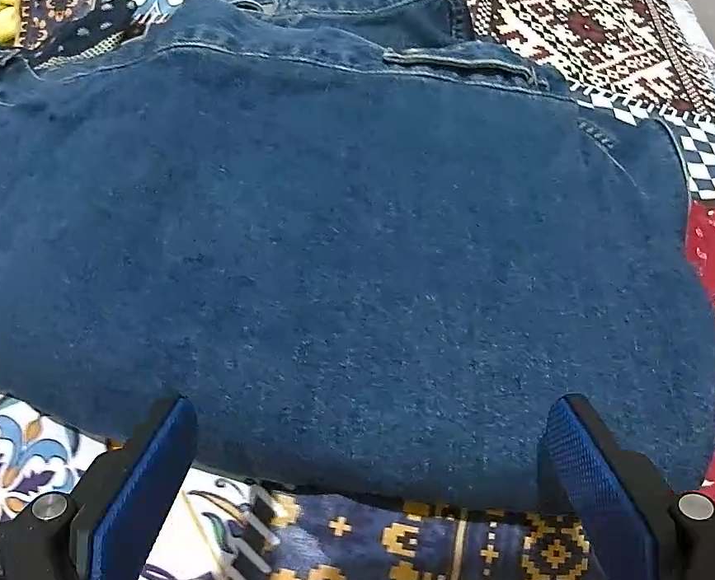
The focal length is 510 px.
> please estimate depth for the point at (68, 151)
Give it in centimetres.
Around 19.7cm.
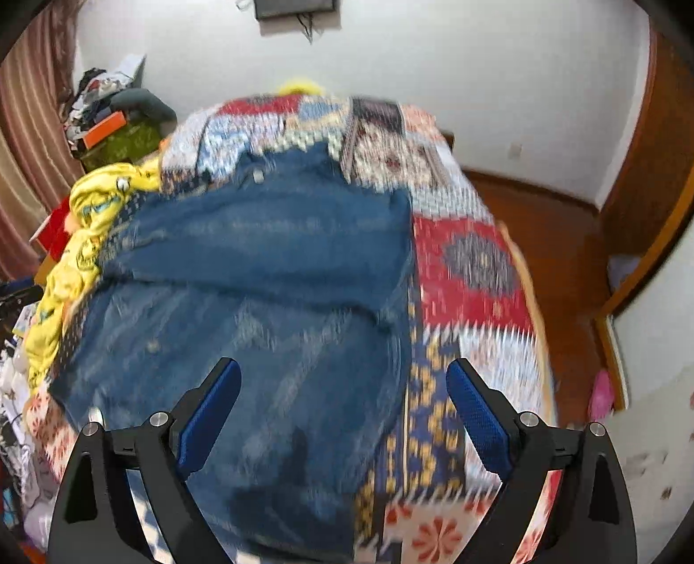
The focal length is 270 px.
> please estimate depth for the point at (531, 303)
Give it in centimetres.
Around 31.6cm.
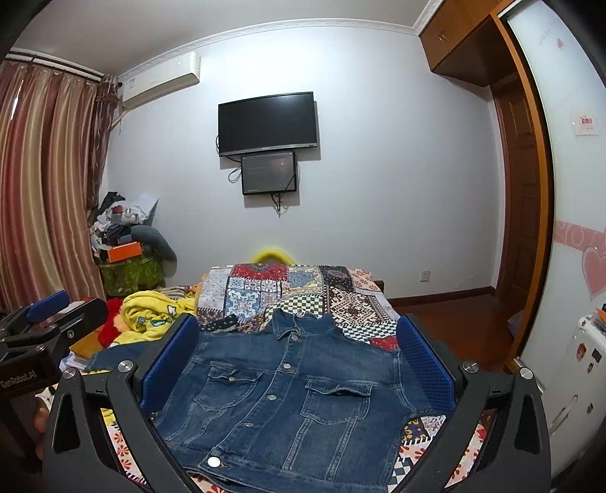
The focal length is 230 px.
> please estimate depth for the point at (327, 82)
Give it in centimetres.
Around 142.4cm.
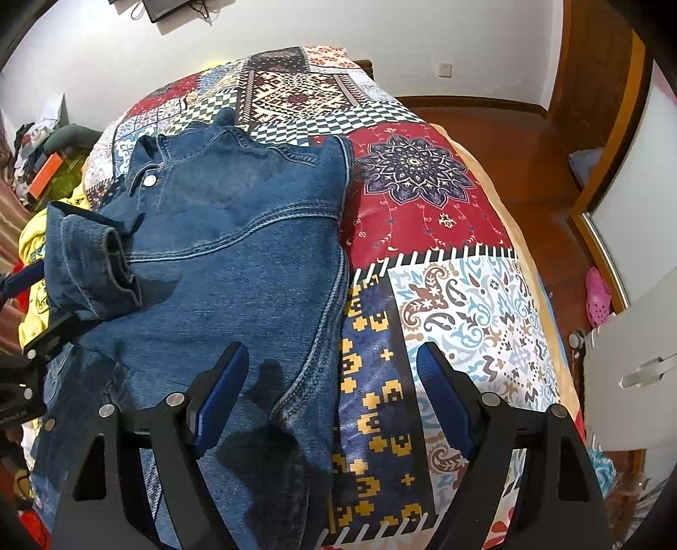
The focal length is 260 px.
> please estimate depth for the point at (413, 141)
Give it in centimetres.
Around 24.9cm.
